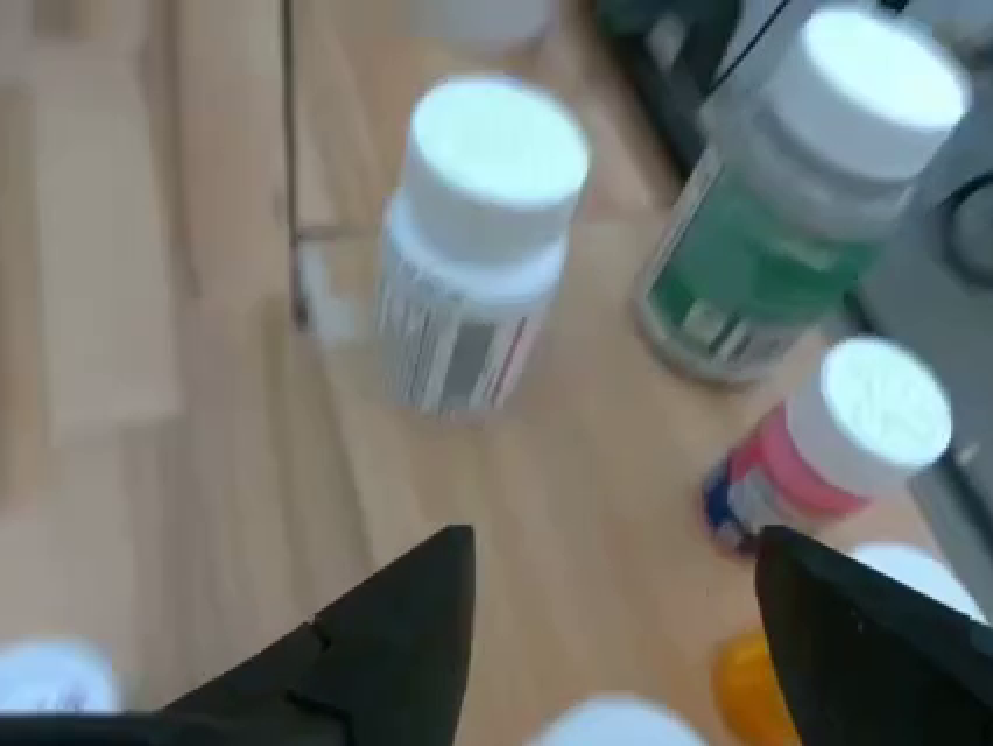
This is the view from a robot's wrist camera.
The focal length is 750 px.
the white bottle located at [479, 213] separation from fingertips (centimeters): 9
